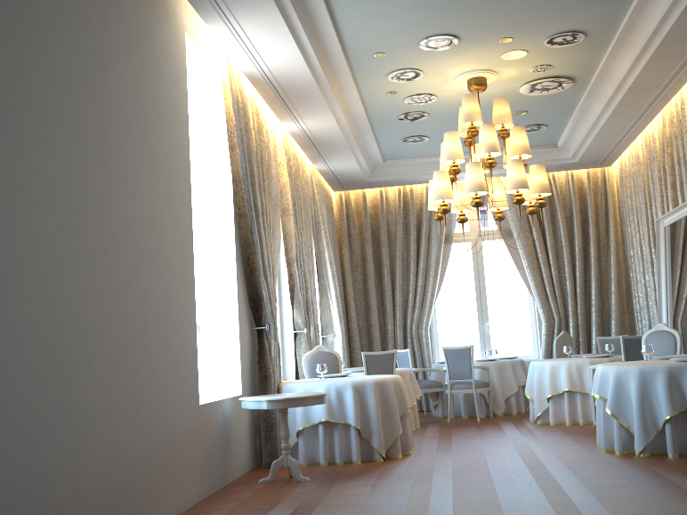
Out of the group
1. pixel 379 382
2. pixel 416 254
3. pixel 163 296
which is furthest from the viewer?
pixel 416 254

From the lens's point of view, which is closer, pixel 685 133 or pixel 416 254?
pixel 685 133

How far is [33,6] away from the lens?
428cm

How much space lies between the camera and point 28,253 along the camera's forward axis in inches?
159

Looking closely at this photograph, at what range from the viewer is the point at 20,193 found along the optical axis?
4.01 metres

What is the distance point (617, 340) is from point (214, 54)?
25.9ft

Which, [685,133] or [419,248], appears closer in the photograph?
[685,133]

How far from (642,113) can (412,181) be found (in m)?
4.50

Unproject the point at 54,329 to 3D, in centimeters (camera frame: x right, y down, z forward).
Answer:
(-157, 39, 427)

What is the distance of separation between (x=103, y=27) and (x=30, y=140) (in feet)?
4.60

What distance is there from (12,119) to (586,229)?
11789mm

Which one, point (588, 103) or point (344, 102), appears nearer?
point (344, 102)

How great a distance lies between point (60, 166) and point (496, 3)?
470 centimetres

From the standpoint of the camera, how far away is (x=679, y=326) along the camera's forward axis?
390 inches

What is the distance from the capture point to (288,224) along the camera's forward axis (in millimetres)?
10482

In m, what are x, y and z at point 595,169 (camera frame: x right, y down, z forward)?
(4.52, -1.58, 14.20)

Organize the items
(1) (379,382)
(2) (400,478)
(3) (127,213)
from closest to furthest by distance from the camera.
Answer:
(3) (127,213)
(2) (400,478)
(1) (379,382)

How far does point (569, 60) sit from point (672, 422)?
4.26m

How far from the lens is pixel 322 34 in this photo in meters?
7.80

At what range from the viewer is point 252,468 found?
26.7 feet

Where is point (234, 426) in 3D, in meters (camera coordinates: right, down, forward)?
(-1.05, 1.62, 7.61)

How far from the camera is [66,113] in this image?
15.0ft

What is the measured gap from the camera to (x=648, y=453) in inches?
291
